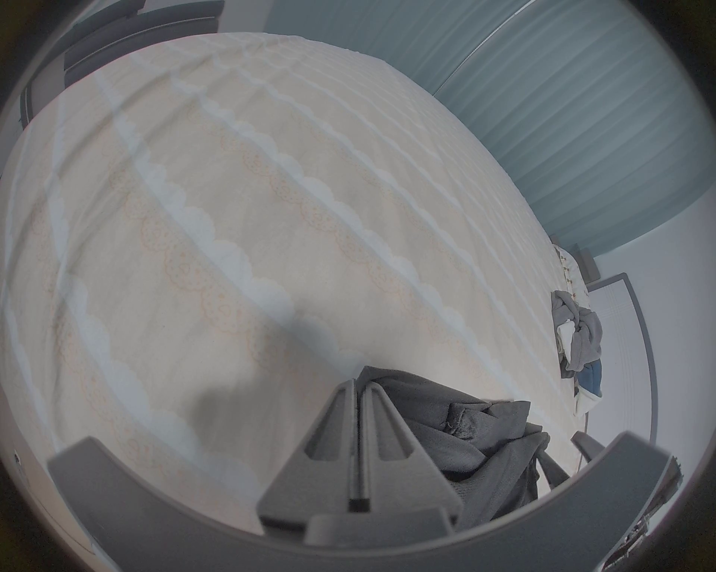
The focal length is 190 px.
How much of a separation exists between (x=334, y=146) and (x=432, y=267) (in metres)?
0.138

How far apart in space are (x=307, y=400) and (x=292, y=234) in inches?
3.46

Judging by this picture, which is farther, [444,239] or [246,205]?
[444,239]

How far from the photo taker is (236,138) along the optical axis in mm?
107

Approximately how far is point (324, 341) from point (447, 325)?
3.89 inches

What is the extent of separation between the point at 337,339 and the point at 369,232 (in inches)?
3.02

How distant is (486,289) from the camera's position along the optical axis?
0.625 ft

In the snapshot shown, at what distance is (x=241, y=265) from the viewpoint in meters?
0.087

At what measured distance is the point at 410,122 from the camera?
0.881ft

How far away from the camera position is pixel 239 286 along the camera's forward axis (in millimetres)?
84

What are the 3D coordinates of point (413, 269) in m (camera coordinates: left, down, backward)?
(-0.042, -0.013, -0.142)

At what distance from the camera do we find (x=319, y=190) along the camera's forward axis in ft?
0.411

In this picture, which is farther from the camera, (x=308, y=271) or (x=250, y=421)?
(x=308, y=271)

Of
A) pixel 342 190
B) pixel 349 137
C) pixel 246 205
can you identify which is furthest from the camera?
pixel 349 137

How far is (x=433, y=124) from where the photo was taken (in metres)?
0.353

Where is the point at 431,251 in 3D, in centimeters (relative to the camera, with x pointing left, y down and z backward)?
(-6.5, -3.1, -16.0)

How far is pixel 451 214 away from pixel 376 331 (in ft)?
0.573

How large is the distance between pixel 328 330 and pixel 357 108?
280mm

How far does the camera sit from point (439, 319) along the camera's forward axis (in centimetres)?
13.9

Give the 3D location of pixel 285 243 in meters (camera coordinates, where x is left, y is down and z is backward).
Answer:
(0.039, -0.024, -0.102)

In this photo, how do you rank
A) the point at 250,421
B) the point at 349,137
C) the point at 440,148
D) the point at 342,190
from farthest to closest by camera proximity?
the point at 440,148 → the point at 349,137 → the point at 342,190 → the point at 250,421

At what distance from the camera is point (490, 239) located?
24.3 cm
